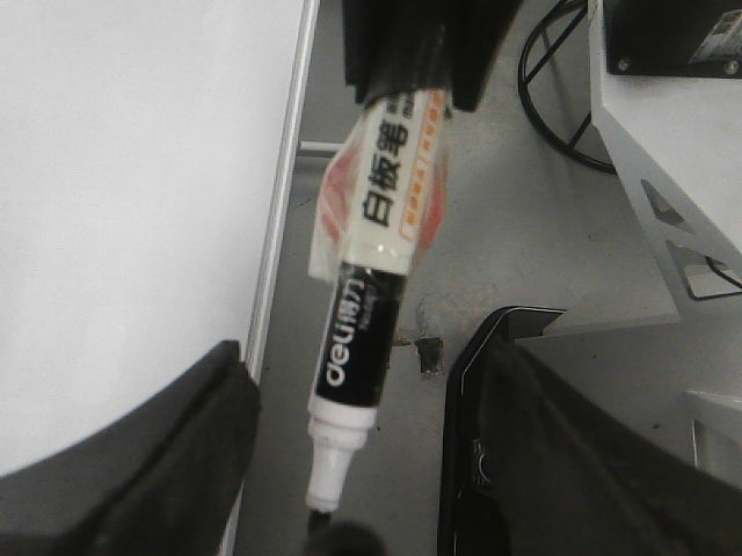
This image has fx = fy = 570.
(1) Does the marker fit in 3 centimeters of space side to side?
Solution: Yes.
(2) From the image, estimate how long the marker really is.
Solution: Lengthwise, the marker comes in at around 9.0 centimeters.
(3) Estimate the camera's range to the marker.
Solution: From where the picture was taken, the marker is about 11.9 centimeters away.
